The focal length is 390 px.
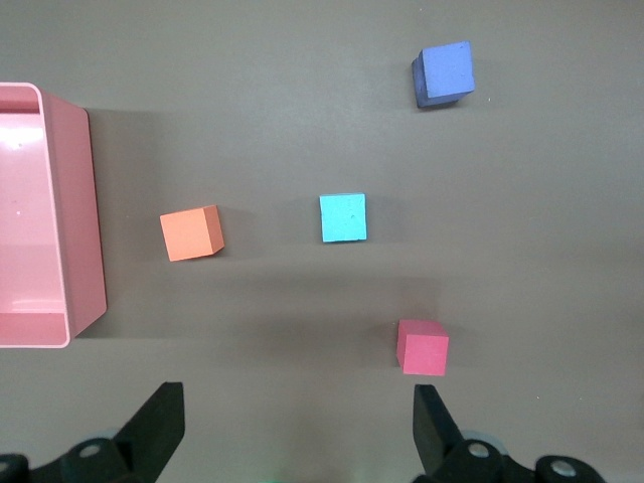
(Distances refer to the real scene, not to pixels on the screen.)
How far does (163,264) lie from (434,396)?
1.714ft

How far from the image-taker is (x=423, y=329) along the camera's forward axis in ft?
1.814

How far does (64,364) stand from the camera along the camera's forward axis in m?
0.607

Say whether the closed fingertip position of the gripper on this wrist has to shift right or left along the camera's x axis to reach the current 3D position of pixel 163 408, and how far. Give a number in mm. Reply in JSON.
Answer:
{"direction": "left", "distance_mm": 44}

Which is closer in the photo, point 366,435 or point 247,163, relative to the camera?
point 247,163

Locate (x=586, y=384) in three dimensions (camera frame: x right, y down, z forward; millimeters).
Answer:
(408, 218, 604)

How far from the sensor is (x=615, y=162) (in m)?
0.547

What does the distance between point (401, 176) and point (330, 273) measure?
0.173m

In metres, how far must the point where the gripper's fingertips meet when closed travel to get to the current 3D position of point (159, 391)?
0.056

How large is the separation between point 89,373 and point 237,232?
0.332 m

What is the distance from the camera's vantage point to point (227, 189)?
22.00 inches

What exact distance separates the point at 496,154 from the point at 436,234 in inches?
5.51

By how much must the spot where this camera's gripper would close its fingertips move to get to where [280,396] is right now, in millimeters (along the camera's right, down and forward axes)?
(-60, 176, 449)

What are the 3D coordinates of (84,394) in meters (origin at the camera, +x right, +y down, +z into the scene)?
(-0.384, 0.238, 0.616)

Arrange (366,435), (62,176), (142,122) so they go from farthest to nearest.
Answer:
(366,435) → (142,122) → (62,176)

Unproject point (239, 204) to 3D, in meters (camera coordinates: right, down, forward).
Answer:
(-0.123, -0.059, 0.562)

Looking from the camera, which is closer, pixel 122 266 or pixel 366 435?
pixel 122 266

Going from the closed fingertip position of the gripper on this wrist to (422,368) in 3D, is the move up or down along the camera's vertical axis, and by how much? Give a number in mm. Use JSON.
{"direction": "down", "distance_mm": 108}

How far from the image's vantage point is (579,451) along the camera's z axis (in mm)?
624

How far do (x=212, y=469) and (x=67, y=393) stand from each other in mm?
262

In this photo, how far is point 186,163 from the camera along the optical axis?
0.553 meters

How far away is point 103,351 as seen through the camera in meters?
0.603

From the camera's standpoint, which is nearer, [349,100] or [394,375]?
[349,100]

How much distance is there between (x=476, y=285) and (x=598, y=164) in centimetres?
24.0

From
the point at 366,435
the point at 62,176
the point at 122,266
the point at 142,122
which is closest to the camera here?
the point at 62,176

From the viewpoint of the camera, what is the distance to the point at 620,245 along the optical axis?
0.567 metres

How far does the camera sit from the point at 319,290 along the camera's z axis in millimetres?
583
